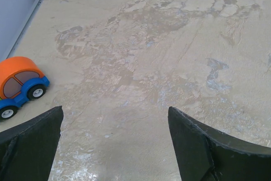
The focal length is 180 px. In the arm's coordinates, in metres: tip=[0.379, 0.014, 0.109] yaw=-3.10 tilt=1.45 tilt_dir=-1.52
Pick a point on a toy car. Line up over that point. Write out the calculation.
Toy car: pixel (8, 87)
Going straight down, the gripper lands at: (125, 143)
Gap right in the picture ≈ -0.154 m
Gap up in the picture ≈ 0.066 m
Picture right, in the arm's axes = (cos(yaw), sin(yaw)) = (cos(-3.10), sin(-3.10)) = (-0.999, -0.042)
Picture up, in the arm's axes = (-sin(yaw), cos(yaw)) = (0.042, -0.999)
Move = gap right × picture right + gap up × picture up = -0.154 × (-0.999, -0.042) + 0.066 × (0.042, -0.999) = (0.157, -0.059) m
New position = tip + move = (0.379, 0.014) + (0.157, -0.059) = (0.536, -0.045) m
Length of the move = √(0.157² + (-0.059)²) = 0.168 m
Lined up before the move (within 0.02 m)? 0.168 ≥ 0.02, so no
